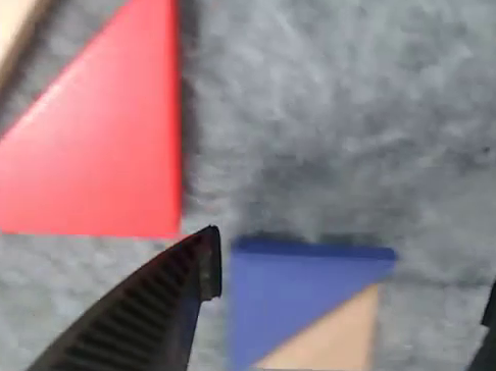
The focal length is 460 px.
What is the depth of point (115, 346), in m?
0.084
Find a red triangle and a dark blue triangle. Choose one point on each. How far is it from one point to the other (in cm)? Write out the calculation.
Red triangle: at (87, 164), depth ≈ 11.8 cm
Dark blue triangle: at (286, 283), depth ≈ 13.5 cm
Offset in the image plane ≈ 6.3 cm
Depth offset = 13.5 - 11.8 = 1.7 cm
Distance = √(offset in the image plane² + depth offset²) = √(6.3² + 1.7²) = 6.5 cm
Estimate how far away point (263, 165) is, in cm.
12.7
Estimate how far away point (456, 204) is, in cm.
13.1
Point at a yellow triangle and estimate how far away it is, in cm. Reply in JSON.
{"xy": [334, 345], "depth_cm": 14.6}
